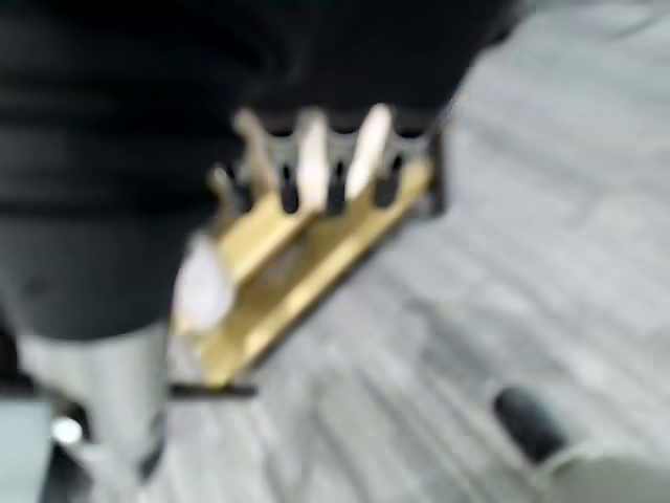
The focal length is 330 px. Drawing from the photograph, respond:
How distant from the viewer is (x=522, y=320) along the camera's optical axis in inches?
21.83

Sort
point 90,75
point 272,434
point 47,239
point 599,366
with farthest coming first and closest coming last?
1. point 272,434
2. point 599,366
3. point 47,239
4. point 90,75

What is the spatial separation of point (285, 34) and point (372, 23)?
16 mm

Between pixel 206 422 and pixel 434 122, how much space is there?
0.831m

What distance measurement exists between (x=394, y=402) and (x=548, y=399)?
0.774 ft

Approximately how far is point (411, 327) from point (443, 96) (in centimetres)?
57.9

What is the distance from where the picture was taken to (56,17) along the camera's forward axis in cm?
5.0

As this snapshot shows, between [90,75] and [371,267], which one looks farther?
[371,267]

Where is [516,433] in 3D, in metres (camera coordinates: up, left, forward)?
(-0.238, -0.284, 0.477)

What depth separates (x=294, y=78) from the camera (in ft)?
0.233

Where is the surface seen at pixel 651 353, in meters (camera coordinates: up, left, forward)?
(-0.125, -0.483, 0.475)

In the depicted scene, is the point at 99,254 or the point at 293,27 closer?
the point at 293,27

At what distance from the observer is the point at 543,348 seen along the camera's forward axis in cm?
53.1

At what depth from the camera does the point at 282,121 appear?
9.8 centimetres

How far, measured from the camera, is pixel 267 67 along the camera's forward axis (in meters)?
0.064

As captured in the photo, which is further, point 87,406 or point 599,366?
point 599,366

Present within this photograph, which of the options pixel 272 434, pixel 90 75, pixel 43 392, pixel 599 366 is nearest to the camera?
pixel 90 75

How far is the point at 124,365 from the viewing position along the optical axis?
0.099 m

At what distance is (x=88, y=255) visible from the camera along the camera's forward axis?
0.270 ft

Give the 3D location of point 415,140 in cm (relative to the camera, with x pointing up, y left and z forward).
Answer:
(4.0, -3.0, 10.4)

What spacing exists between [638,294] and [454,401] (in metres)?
0.324

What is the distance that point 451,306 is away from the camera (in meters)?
0.604

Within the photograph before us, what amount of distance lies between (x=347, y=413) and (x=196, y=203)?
0.627m
